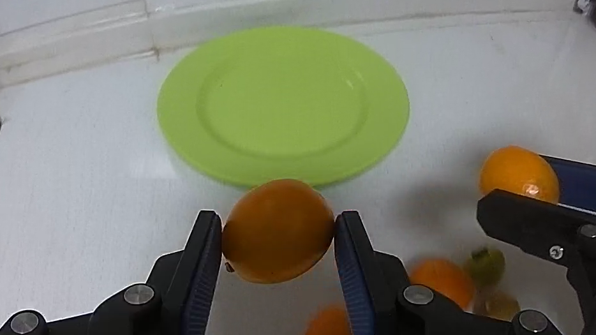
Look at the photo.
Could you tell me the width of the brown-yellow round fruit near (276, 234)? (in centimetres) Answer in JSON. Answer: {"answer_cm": 3.5}
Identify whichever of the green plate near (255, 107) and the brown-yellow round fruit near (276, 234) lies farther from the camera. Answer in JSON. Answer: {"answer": "green plate"}
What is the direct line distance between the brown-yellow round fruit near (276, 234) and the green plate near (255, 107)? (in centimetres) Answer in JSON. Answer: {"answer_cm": 24.0}
